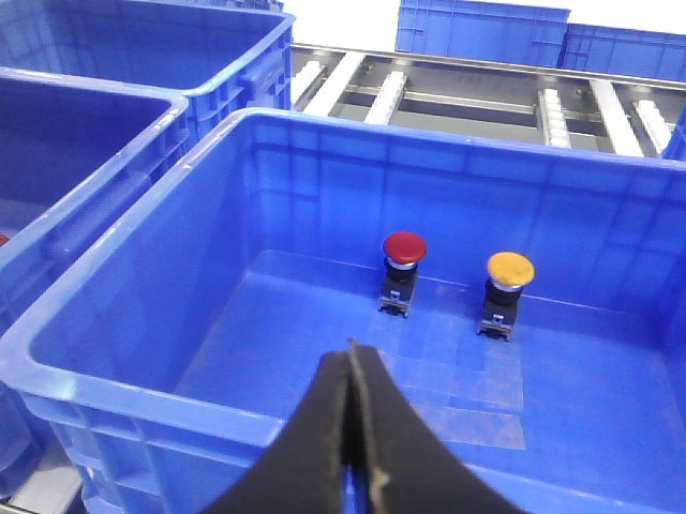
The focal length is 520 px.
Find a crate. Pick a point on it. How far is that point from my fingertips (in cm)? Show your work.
Where the fingertips would meet: at (350, 388), depth ~ 11.7 cm
Crate: at (504, 32), depth ~ 110.7 cm
Forward = object depth - fingertip depth = 110.7 - 11.7 = 99.0 cm
Right of the fingertips ~ 32.7 cm
Down from the fingertips ~ -47.9 cm
Straight-line distance = sqrt(forward**2 + right**2 + down**2) = sqrt(99.0**2 + 32.7**2 + (-47.9)**2) = 114.7 cm
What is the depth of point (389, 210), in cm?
48.1
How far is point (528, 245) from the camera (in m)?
0.467
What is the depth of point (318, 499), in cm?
6.4
